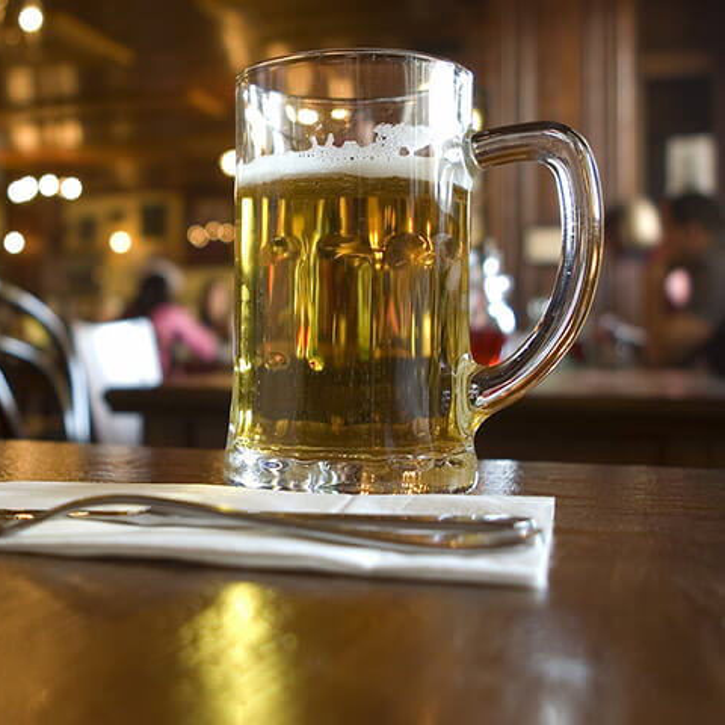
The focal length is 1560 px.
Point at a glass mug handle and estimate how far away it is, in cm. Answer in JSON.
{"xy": [571, 262], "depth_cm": 51.9}
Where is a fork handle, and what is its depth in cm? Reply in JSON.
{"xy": [293, 526], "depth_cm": 38.5}
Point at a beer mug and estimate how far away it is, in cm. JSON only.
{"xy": [379, 271], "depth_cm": 50.2}
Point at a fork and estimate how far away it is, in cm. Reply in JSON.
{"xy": [180, 509], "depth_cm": 38.9}
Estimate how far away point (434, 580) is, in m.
0.369
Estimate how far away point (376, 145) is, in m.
0.506
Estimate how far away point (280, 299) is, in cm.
52.0
